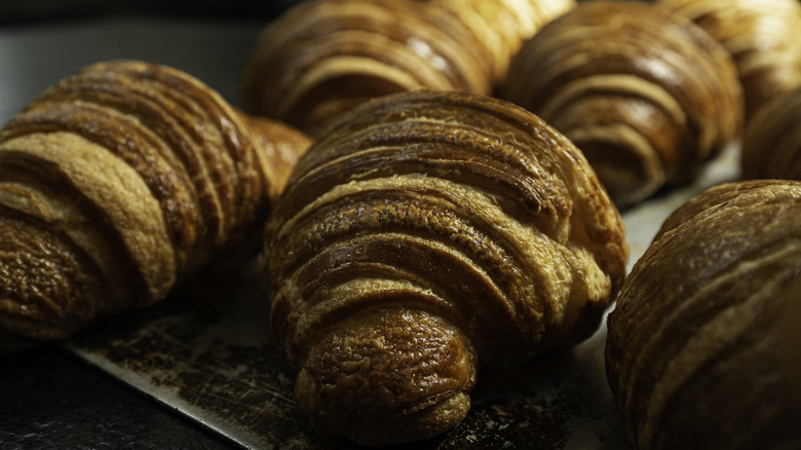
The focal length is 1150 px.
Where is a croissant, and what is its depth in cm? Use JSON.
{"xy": [431, 260], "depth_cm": 26.2}
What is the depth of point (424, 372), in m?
0.25
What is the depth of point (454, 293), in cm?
26.2
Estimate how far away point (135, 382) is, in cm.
27.8
